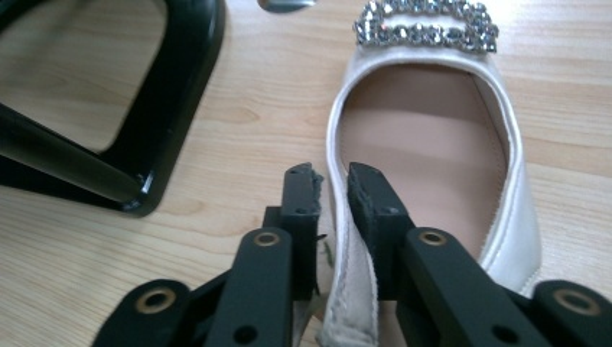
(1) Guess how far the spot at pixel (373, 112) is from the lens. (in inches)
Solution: 6.5
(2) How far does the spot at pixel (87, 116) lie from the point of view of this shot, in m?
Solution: 0.213
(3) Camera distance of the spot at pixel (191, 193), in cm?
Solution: 17.2
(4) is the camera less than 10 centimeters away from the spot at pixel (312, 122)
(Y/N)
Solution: N
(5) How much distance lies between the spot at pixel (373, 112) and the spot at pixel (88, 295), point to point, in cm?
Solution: 17.8
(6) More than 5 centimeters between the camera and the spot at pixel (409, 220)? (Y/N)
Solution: Y
